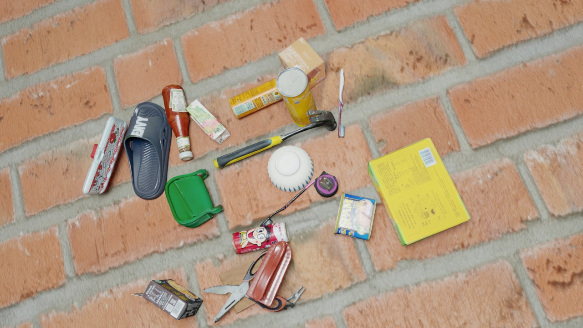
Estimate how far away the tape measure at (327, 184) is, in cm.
102.3
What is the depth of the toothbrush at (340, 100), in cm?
107.9
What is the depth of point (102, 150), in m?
1.034
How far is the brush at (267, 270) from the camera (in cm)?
94.6
